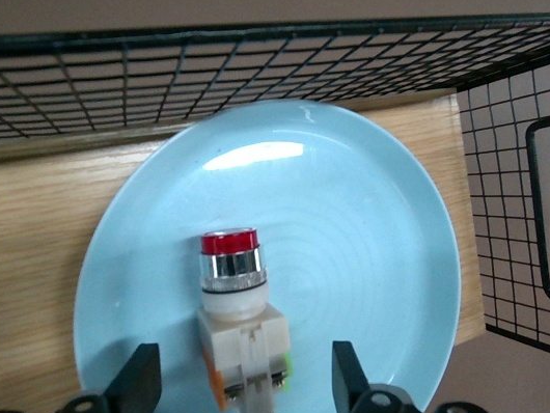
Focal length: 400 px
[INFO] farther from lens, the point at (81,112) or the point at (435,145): the point at (435,145)
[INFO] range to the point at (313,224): 21 centimetres
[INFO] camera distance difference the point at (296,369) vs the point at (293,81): 5 centimetres
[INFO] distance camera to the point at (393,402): 11 centimetres
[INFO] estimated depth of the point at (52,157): 17 centimetres
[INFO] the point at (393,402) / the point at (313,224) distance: 11 centimetres
